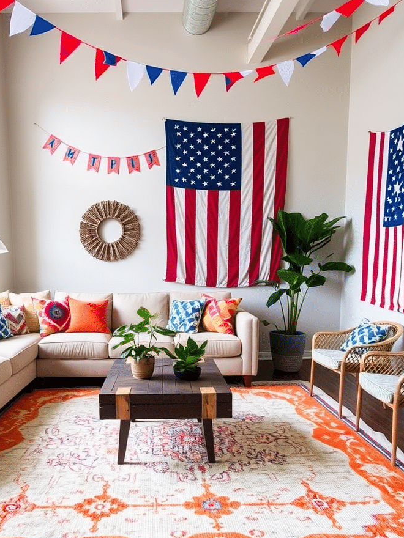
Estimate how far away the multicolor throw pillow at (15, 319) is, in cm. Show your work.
Edges: (14, 305), (14, 336)
Real size ≈ 27.7 cm
Size in the image = 336 - 305 = 31 px
Focal length ≈ 450 px
Depth = focal length · real size / size in the image = 450 · 27.7 / 31 = 402.1 cm
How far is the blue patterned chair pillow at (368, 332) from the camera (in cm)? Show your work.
Edges: (344, 341), (391, 329)
Real size ≈ 37.7 cm
Size in the image = √((391 - 344)² + (341 - 329)²) = 49 px
Depth = focal length · real size / size in the image = 450 · 37.7 / 49 = 346.2 cm
